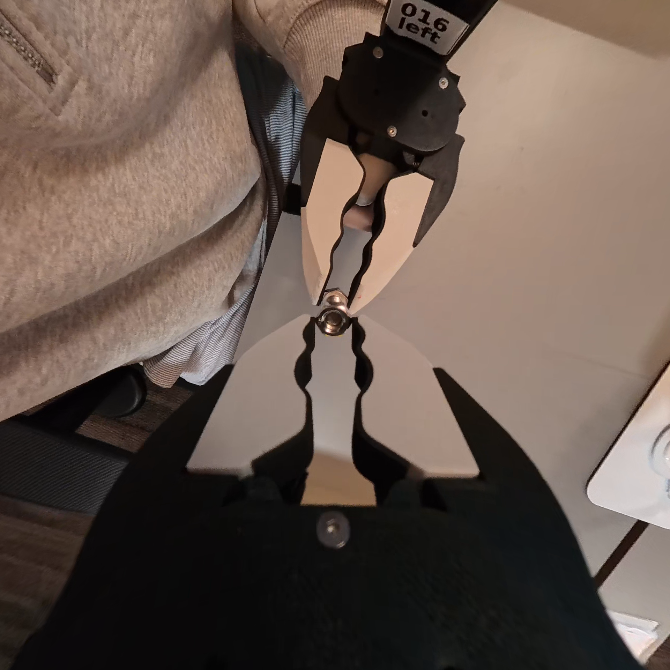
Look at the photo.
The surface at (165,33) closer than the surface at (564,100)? yes
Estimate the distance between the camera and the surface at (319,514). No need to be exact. approx. 0.05 m
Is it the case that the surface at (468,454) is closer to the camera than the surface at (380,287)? yes
